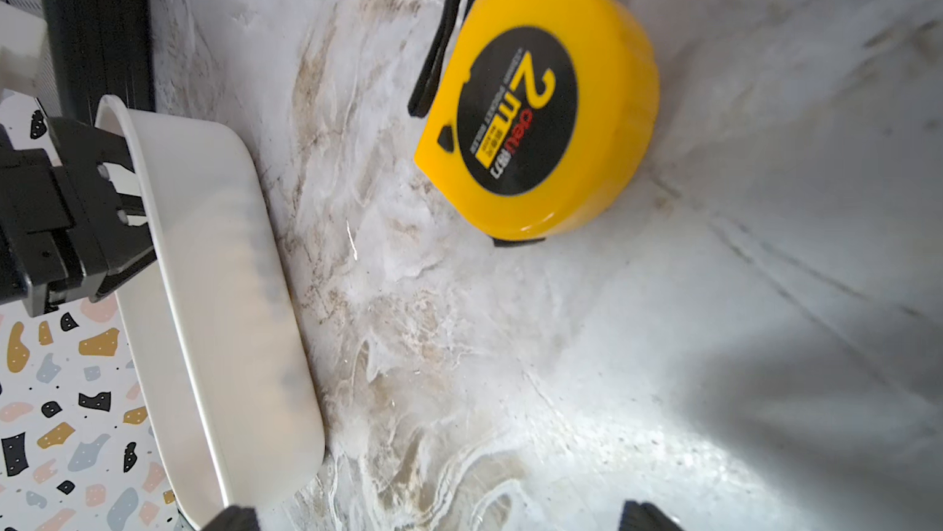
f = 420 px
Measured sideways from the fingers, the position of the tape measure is 2.2 centimeters right.
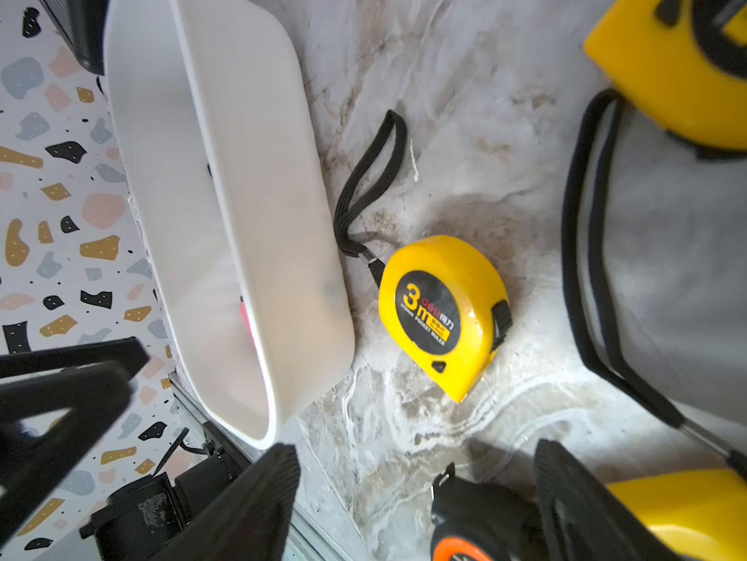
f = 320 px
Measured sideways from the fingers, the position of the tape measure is 0.9 centimeters right.
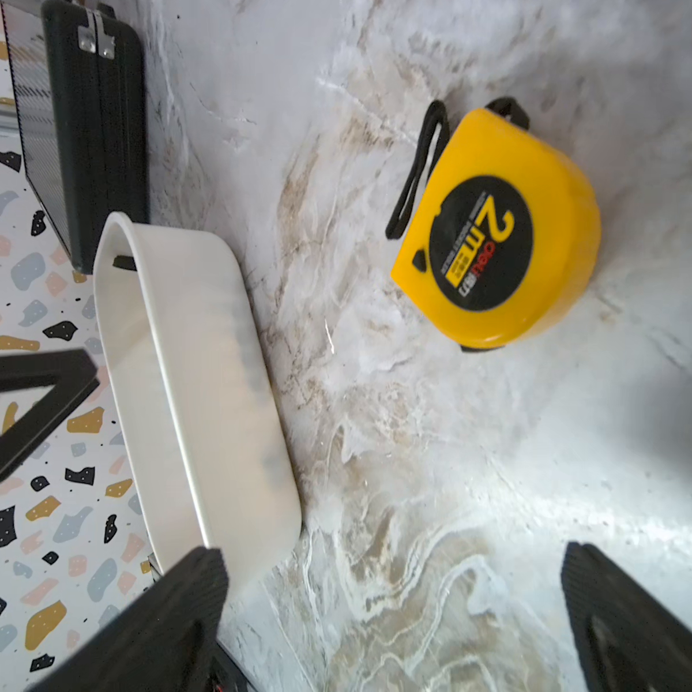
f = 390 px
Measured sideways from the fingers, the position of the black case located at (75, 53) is 25.0 centimeters left.
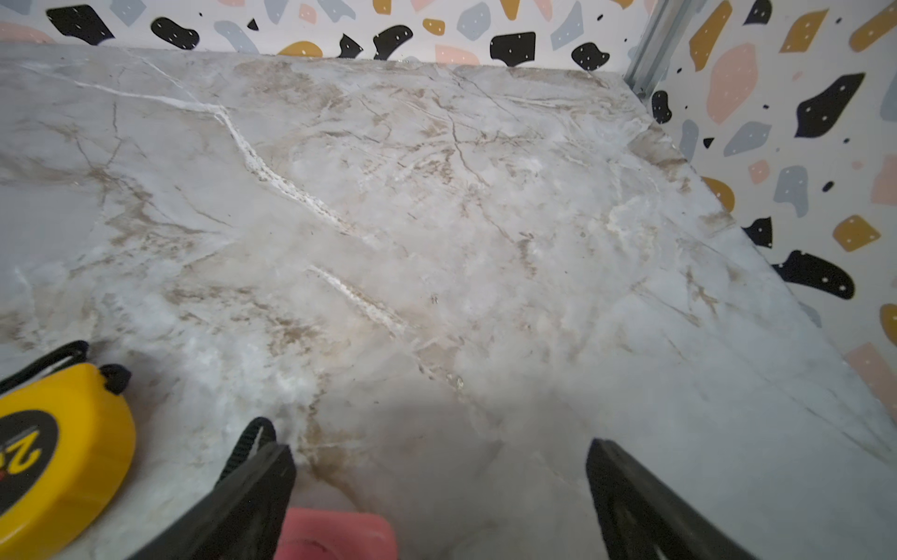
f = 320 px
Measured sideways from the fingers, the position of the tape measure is 12.6 centimeters left.
